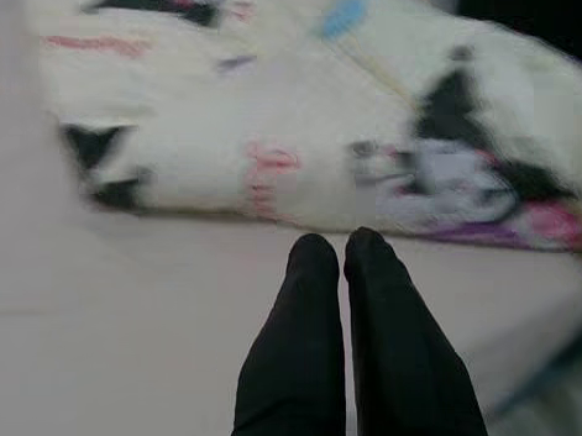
Question: Is the camera closer to point (x=181, y=268) than to point (x=122, y=431)?
Answer: no

Question: Based on this photo, what's the distance between point (x=27, y=292) and point (x=125, y=143)? I need it in inches.
Answer: 6.8

Question: How far are point (x=181, y=268) and point (x=403, y=85) from each other? I need it in inches.
Answer: 11.7

Question: Find the distance between point (x=403, y=85) and the camera. I need it in inches.
Answer: 20.6

